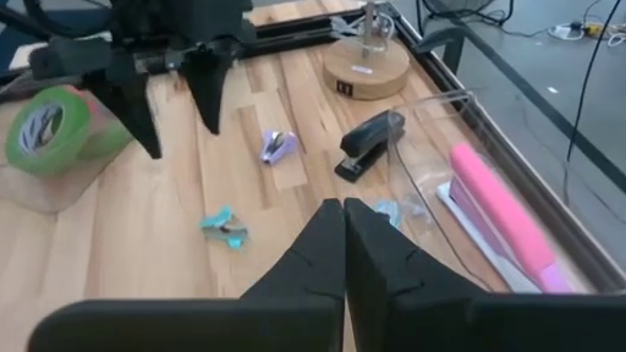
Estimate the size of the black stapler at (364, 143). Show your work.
Real span ≈ 12.0 cm
Edge pixels: (335, 173), (396, 112)
Span in pixels = √((396 − 335)² + (173 − 112)²) = 86 px
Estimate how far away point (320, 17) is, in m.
0.772
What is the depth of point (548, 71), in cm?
205.3
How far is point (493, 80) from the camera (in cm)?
203.1
